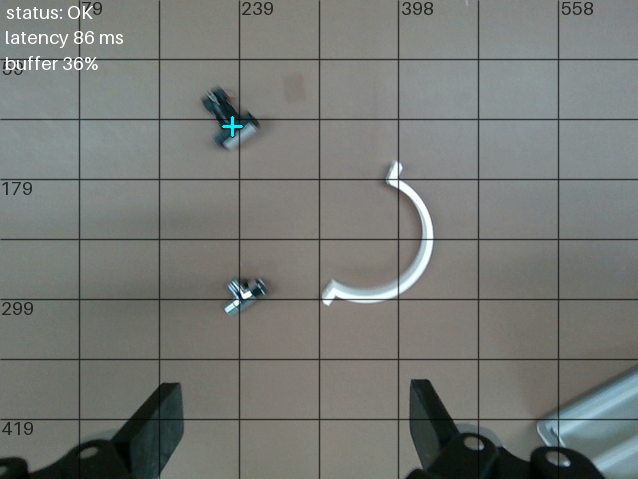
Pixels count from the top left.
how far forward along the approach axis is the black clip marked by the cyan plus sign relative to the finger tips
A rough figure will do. 28 cm
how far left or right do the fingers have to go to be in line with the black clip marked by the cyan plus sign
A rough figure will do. left 9 cm
